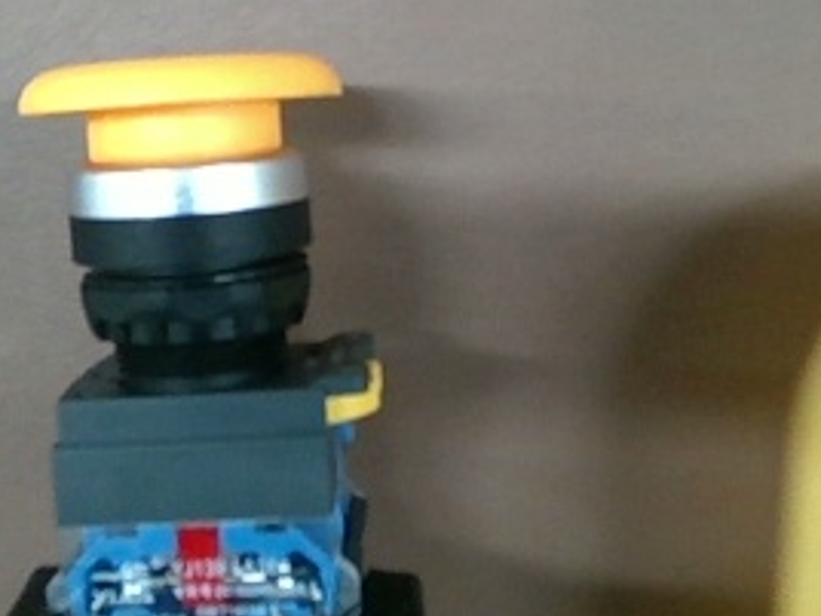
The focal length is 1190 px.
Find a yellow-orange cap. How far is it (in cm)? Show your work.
Location: (170, 108)
Edge pixels: (177, 56), (185, 163)
Apparent span = √((185 − 177)² + (163 − 56)²) = 107 px
Actual span ≈ 1.2 cm
Distance = focal length × actual span / apparent span = 1190 × 1.2 / 107 = 13.3 cm
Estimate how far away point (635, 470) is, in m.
0.172
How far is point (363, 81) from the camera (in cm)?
17.2
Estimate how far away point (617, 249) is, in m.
0.169
